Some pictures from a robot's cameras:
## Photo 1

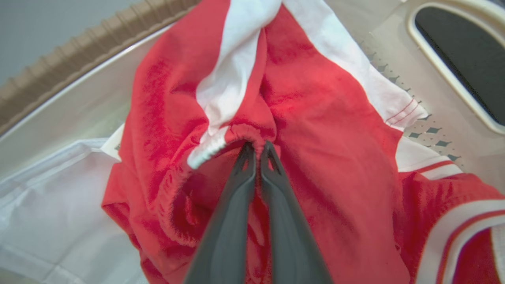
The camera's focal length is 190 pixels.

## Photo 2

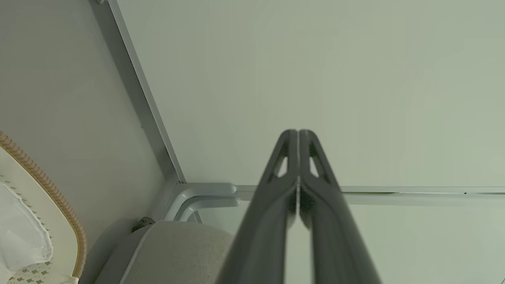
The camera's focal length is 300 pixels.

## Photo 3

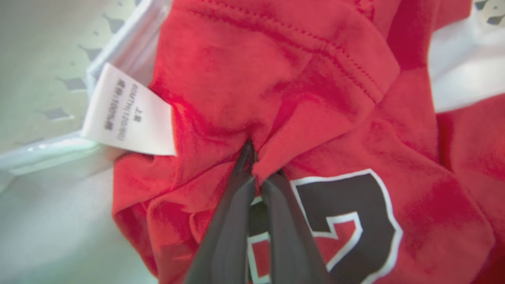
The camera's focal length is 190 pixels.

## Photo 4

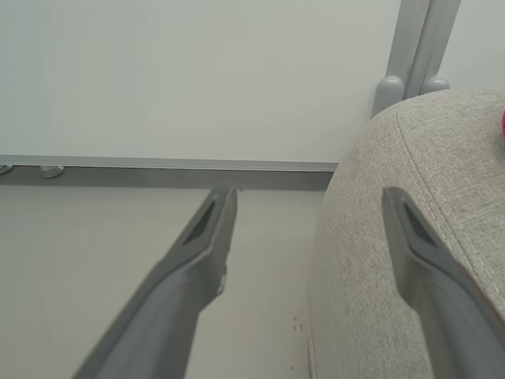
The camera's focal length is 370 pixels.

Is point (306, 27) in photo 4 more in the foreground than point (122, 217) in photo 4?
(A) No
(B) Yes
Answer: (B) Yes
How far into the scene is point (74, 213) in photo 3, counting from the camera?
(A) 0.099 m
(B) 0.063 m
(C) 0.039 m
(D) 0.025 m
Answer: (A) 0.099 m
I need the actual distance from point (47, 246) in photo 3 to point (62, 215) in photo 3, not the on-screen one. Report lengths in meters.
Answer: 0.017 m
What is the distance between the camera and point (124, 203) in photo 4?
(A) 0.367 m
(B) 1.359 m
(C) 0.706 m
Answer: (C) 0.706 m
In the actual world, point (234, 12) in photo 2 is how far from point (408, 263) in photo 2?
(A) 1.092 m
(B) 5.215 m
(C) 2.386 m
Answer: (A) 1.092 m
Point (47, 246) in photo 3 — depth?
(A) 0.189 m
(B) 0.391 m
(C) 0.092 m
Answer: (C) 0.092 m
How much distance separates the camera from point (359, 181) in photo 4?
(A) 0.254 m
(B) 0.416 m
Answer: (A) 0.254 m
